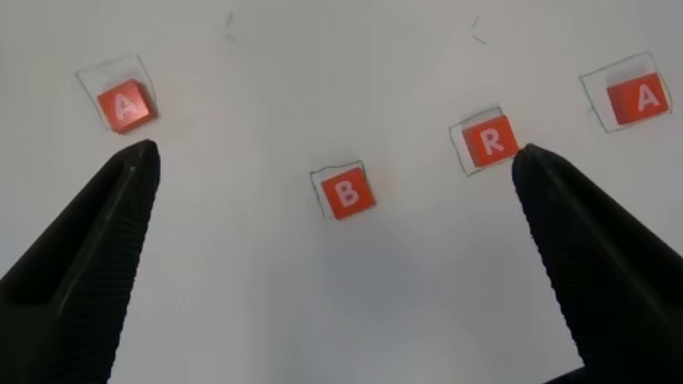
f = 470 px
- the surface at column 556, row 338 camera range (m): 0.374
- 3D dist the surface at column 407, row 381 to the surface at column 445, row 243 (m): 0.107
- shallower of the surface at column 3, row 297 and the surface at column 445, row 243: surface at column 3, row 297
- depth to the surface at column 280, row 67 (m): 0.347
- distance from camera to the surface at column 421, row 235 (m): 0.362
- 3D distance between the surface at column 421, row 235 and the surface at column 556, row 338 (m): 0.128
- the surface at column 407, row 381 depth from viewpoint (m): 0.363
